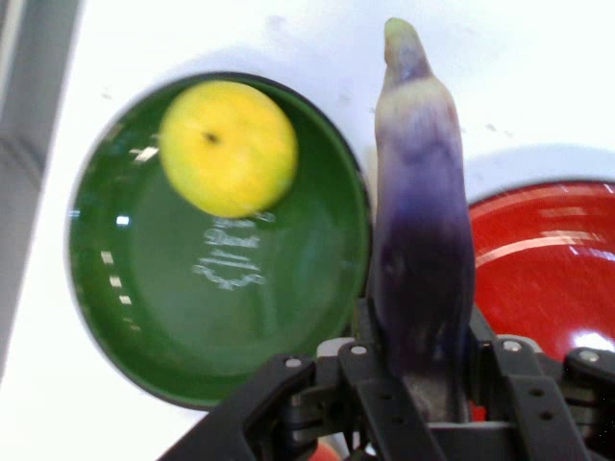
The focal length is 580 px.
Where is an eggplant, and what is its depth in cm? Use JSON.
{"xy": [422, 230], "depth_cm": 14.5}
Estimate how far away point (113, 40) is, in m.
0.458
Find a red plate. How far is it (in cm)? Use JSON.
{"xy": [548, 279], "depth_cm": 34.4}
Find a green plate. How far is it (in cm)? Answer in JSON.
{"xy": [145, 317], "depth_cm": 42.2}
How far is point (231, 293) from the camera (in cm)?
40.5
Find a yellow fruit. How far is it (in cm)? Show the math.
Position in the image: (228, 147)
Edge pixels: (171, 103), (283, 193)
Size in the image = sqrt((283 - 171)^2 + (193 - 103)^2) = 144 px
Real size: about 8.8 cm
Distance from the camera = focal length * real size / size in the image = 580 * 8.8 / 144 = 35.4 cm
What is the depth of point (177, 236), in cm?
42.3
